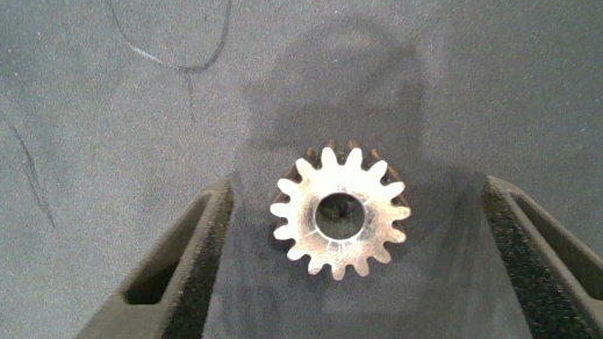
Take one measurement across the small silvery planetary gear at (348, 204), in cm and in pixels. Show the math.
Real size ≈ 4.0 cm
Edge pixels: (291, 259), (388, 167)
Size in the image = √((388 - 291)² + (259 - 167)²) = 134 px
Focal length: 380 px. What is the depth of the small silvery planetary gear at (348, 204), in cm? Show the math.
Depth = focal length × real size / size in the image = 380 × 4.0 / 134 = 11.3 cm
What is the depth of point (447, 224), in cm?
13.6
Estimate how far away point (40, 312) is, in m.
0.156
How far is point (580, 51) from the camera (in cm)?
11.8
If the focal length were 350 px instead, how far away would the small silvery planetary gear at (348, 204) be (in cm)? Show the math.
Depth = focal length × real size / size in the image = 350 × 4.0 / 134 = 10.4 cm
